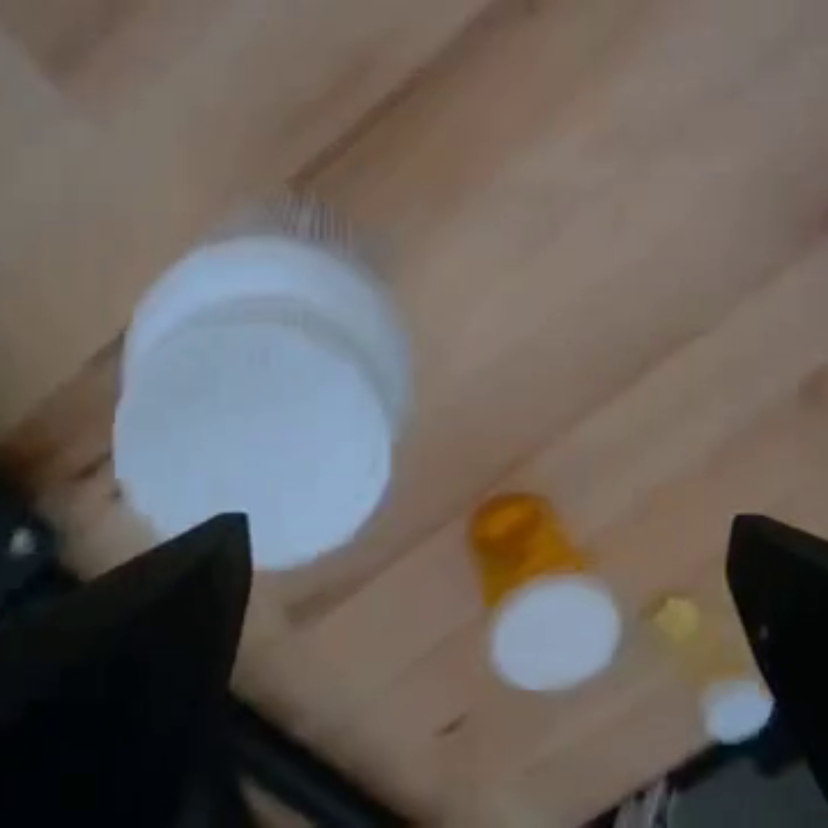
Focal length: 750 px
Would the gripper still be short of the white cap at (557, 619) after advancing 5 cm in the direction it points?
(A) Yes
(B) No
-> (A) Yes
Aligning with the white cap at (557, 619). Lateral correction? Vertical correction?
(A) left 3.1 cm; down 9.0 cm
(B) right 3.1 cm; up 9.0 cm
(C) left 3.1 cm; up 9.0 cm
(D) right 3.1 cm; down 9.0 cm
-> (D) right 3.1 cm; down 9.0 cm
